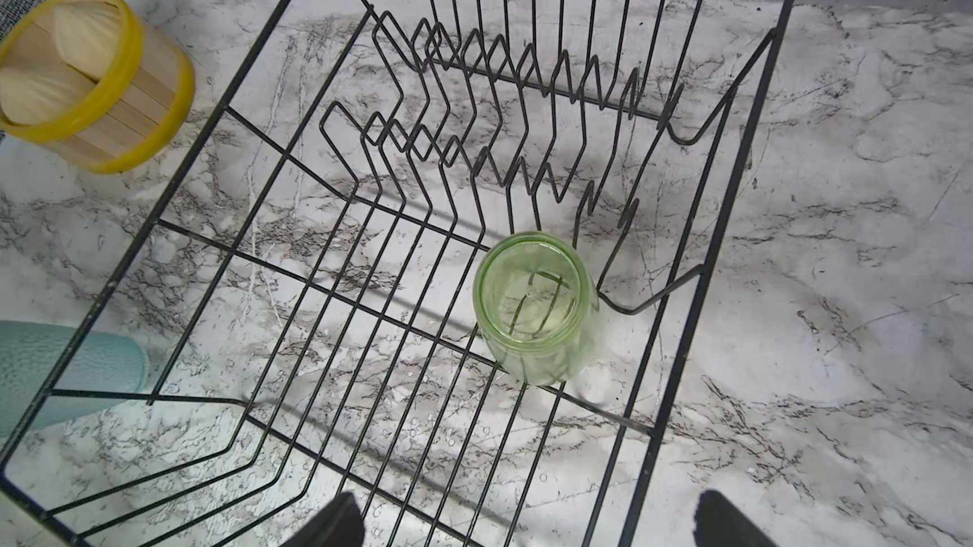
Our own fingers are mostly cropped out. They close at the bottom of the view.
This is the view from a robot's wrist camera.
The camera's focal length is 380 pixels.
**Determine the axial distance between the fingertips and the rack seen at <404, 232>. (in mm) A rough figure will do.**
That'd be 273 mm.

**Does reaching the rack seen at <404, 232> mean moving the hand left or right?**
Left.

